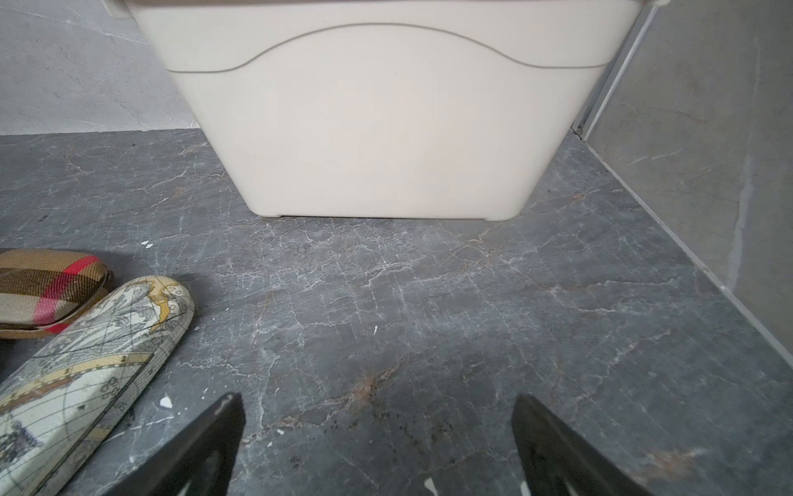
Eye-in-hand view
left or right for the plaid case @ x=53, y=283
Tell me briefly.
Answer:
Measured against the claw, the plaid case @ x=53, y=283 lies left.
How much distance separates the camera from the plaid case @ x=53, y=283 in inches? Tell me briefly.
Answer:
The camera sees the plaid case @ x=53, y=283 at a depth of 7.2 inches.
